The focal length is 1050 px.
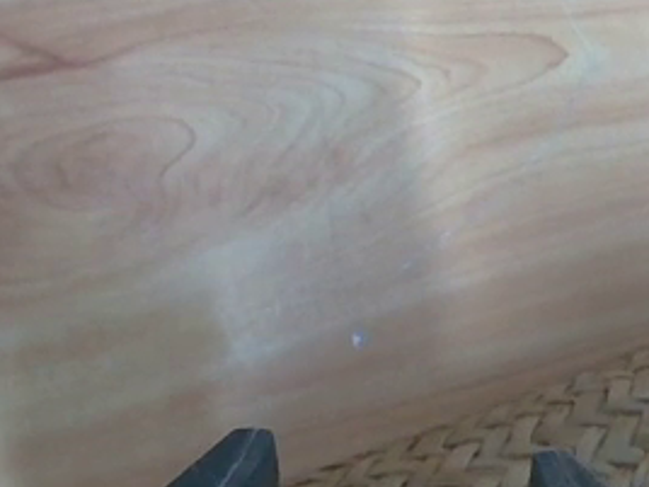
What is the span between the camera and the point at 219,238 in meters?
0.213

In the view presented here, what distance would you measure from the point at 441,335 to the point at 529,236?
0.031 meters

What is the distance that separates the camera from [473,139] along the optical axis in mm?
232

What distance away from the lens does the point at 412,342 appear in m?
0.228

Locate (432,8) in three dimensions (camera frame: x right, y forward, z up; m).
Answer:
(0.024, 0.227, 0.050)

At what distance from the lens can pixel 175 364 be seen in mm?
210

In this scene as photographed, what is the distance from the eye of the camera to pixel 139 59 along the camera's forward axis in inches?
8.12

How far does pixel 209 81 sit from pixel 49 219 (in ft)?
0.135

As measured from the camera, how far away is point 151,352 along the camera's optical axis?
0.208 m

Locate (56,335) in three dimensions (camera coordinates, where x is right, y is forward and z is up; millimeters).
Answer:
(-50, 202, -18)

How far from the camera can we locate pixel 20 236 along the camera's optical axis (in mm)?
200

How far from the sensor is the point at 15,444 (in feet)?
0.656

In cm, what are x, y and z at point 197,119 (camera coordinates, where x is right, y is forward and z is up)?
(-2.4, 21.0, 2.4)

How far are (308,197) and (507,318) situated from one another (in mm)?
55

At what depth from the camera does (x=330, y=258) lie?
22.1cm

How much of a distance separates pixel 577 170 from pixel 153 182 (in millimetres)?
98
